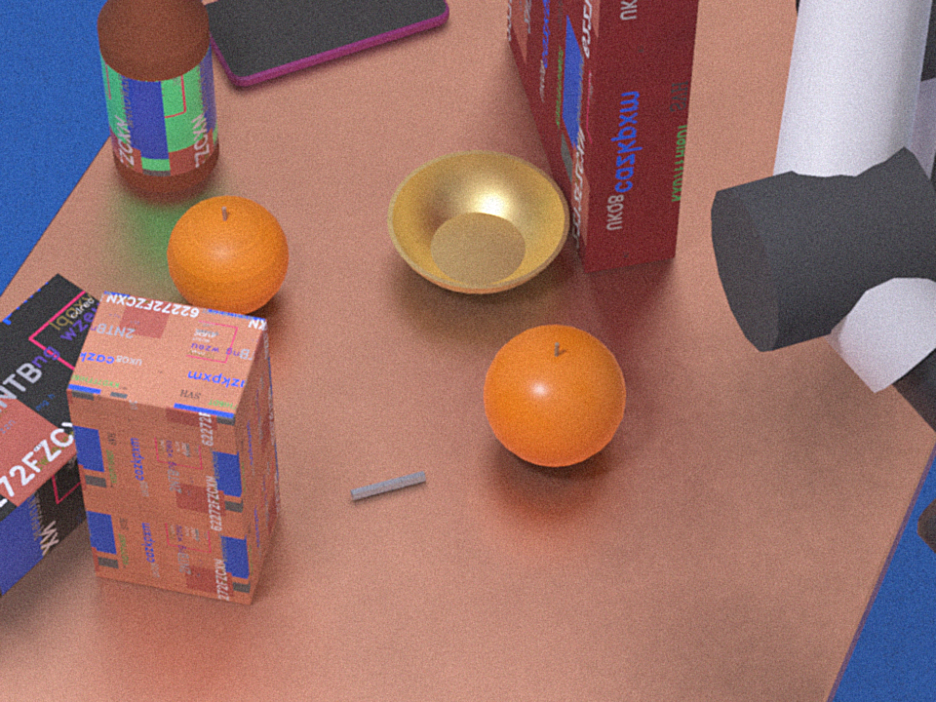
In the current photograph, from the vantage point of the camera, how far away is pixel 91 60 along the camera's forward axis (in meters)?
2.938

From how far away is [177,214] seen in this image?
187.0 cm

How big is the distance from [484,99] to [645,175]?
18.2 centimetres

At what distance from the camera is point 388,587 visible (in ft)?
5.589

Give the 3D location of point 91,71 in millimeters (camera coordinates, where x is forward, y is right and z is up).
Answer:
(2929, -359, 266)

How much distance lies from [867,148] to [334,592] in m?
0.397

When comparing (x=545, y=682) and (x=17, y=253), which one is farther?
(x=17, y=253)

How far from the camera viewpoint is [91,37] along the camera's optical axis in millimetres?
2957

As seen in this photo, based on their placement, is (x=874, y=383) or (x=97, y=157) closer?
(x=874, y=383)

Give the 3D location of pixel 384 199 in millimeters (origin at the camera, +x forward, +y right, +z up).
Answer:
(1879, -51, 93)

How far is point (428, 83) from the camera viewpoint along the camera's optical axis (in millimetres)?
1939

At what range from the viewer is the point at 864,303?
1.526 m

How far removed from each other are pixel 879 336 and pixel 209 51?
1.620ft

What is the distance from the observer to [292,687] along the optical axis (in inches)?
65.47

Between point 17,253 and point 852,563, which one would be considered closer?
point 852,563

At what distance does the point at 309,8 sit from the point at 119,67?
0.202 m

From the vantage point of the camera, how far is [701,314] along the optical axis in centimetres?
182.5
